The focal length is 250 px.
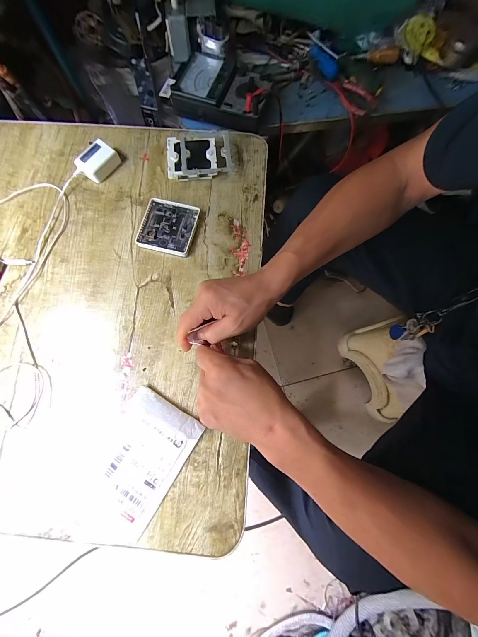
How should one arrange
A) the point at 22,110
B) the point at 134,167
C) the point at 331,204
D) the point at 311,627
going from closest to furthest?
the point at 331,204, the point at 134,167, the point at 22,110, the point at 311,627

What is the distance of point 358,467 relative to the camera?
26.7cm

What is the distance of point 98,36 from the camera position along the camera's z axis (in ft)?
2.143

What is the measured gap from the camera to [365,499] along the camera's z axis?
23.8 cm

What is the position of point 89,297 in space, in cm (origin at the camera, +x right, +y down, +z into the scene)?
(-23.8, -3.3, 40.4)

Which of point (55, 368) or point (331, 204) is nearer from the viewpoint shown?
point (331, 204)

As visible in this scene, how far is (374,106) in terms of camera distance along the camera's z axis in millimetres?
511

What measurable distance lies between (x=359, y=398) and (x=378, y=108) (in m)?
0.759

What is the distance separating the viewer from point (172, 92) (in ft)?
1.499

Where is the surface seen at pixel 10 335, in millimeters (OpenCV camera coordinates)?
(-354, 26, 395)

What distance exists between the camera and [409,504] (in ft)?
0.816

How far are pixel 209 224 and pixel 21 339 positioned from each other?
0.346 m

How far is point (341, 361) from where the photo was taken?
851 millimetres

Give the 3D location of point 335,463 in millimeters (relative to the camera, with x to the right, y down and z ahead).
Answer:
(92, 139, 244)

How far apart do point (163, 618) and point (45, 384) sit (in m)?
0.783

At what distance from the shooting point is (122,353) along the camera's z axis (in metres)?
0.384

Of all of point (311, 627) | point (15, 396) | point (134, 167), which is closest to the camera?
point (15, 396)

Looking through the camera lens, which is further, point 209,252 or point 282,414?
point 209,252

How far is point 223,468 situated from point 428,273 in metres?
0.471

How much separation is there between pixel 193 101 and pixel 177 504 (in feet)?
2.124

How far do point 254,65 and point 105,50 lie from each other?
0.407 metres

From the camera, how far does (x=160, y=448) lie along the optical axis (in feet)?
1.135
